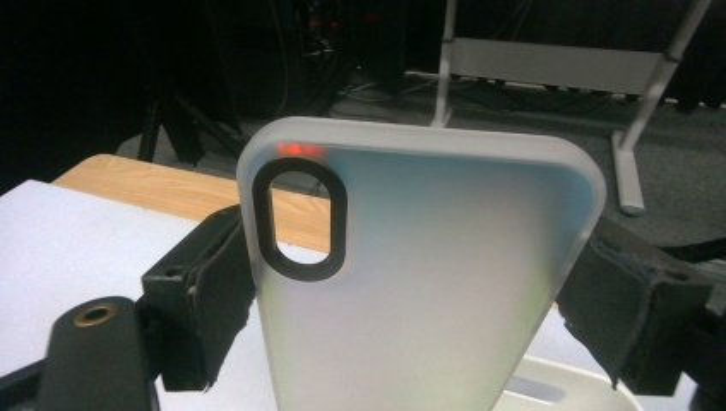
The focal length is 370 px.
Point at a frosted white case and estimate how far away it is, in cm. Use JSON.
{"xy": [411, 274], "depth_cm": 7.9}
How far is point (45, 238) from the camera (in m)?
0.418
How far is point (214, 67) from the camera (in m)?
1.354
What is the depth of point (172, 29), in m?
1.278
